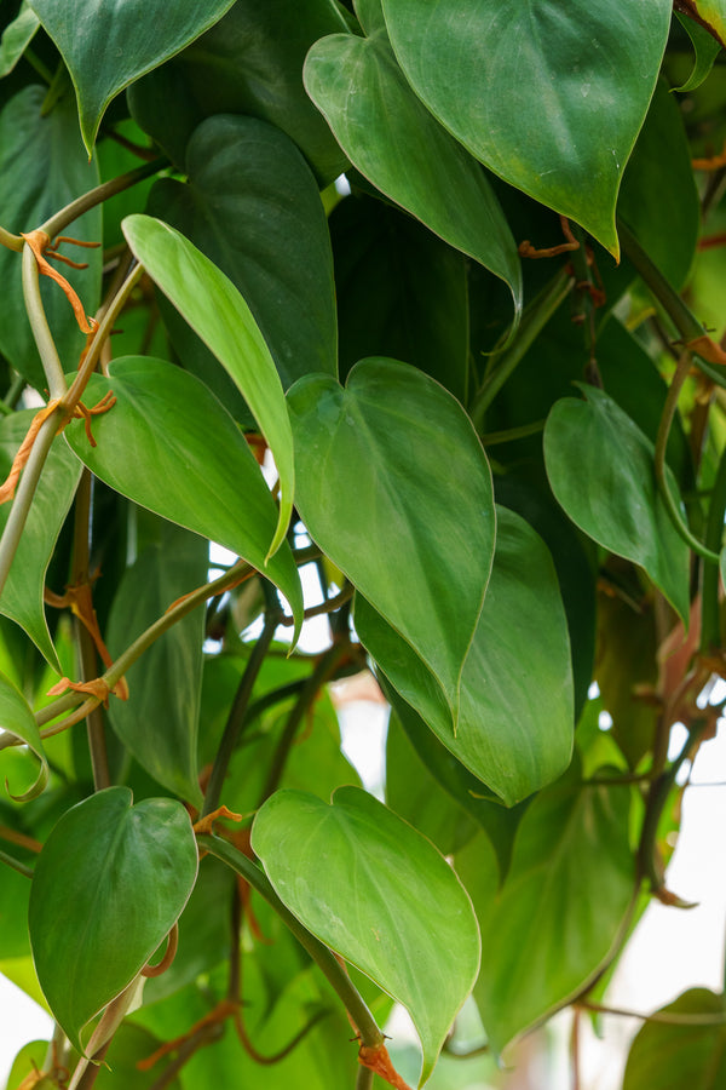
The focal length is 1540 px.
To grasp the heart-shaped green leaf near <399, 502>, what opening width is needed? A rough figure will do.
5 cm

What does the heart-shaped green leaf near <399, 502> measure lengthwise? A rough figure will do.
10 cm

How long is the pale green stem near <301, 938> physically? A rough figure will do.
7 cm

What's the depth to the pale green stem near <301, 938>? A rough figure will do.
43 cm

